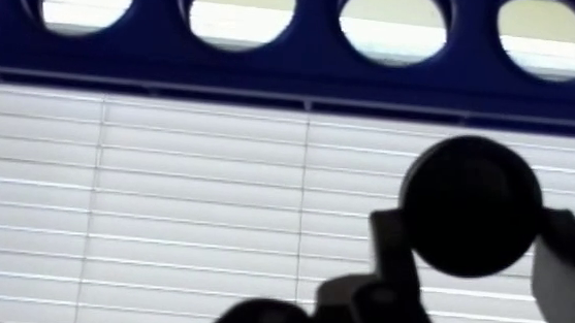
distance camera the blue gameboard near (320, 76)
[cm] 16.1 cm
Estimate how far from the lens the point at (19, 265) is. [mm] 697 mm
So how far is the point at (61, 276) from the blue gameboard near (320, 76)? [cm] 58.6 cm
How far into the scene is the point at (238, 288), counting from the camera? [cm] 69.3 cm
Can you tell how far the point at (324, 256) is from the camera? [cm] 69.7 cm
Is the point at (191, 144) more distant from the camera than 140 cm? Nope
